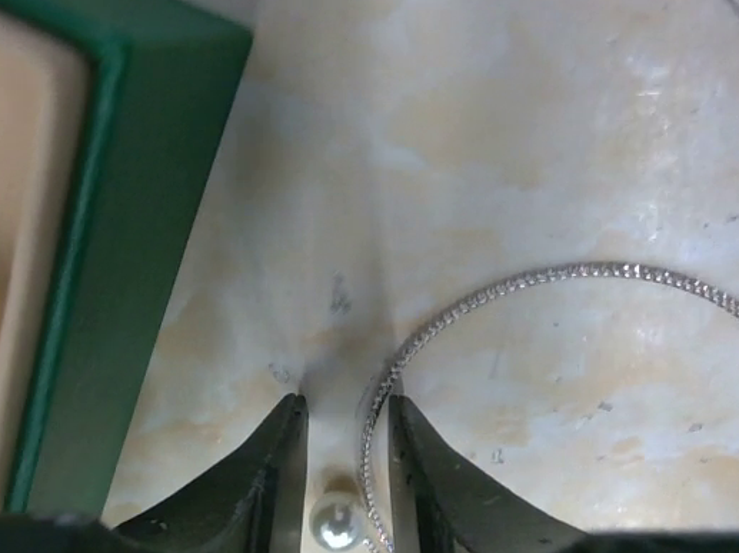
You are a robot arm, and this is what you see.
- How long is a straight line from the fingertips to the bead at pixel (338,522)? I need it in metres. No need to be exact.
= 0.04
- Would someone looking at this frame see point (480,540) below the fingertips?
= yes
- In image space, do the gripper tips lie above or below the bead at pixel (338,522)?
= above
